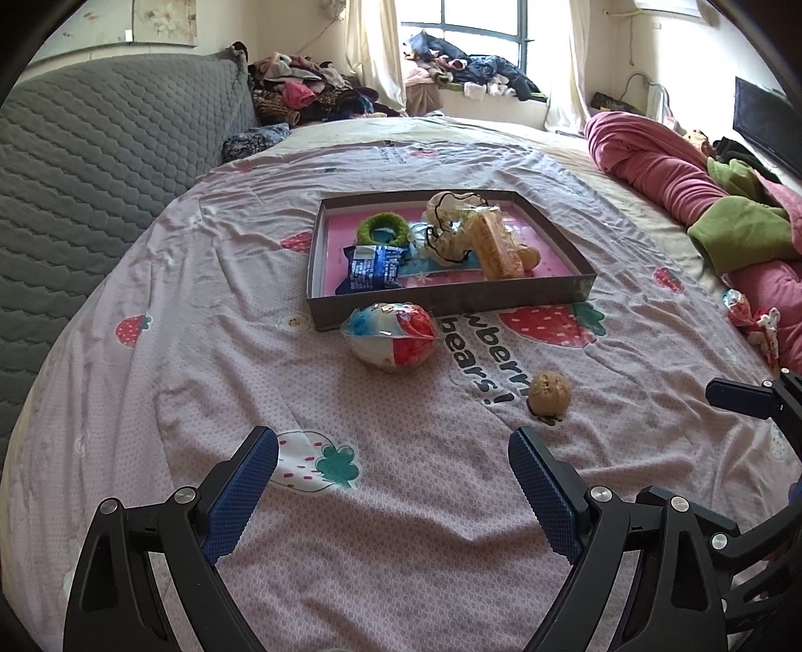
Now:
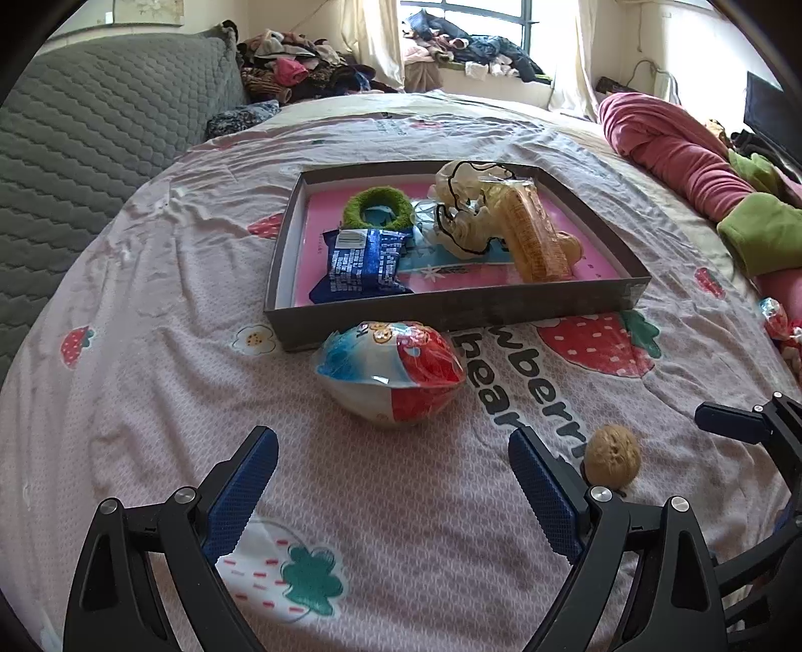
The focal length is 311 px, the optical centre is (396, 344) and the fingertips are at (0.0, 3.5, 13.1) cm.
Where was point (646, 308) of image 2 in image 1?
[596, 300]
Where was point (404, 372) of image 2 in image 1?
[400, 329]
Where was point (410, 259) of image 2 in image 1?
[407, 267]
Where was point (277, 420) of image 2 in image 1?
[314, 370]
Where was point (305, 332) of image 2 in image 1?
[332, 315]
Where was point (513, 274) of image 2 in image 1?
[482, 276]
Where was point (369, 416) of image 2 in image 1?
[378, 361]
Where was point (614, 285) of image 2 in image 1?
[561, 281]
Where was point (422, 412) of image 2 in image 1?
[412, 357]
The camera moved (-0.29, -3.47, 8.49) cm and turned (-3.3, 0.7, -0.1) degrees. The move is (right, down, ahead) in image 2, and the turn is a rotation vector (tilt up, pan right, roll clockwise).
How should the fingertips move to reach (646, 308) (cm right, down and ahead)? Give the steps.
Match in image 1: (596, 300)
Lens distortion: too large to triangulate
Depth by eye: about 21.2 cm
Right of the camera: about 22.6 cm
Down from the camera: about -3.2 cm
Offset = (right, down, depth) - fingertips = (22.6, -3.2, 21.2) - (0.0, 3.5, 13.1) = (22.6, -6.7, 8.1) cm
Between the fingers? no
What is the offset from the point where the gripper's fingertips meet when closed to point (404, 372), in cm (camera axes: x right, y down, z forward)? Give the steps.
Match in image 1: (400, 329)
Lens distortion: small
Without the rotation = (400, 329) rotated by (3.3, -0.7, 0.1) degrees = (396, 311)
Disparity in y = 311 - 372 = -61 px
Pixels from centre = 311 - 344 = -33 px
Depth = (focal length * move down - pixels from centre * move ahead) / disparity = (311 * (-3.47) - (-33) * 8.49) / (-61) = (-1079.17 - (-280.17)) / (-61) = -799 / (-61) = 13.1 cm
Right of the camera = (x - centre x) * depth / focal length = (404 - 396) * 13.1 / 311 = 0.3 cm
Down from the camera = (y - centre y) * depth / focal length = (372 - 344) * 13.1 / 311 = 1.2 cm
Offset = (right, down, depth) - fingertips = (0.3, 1.2, 13.1) - (0.0, 3.5, 13.1) = (0.3, -2.3, 0.0) cm
Between the fingers? no
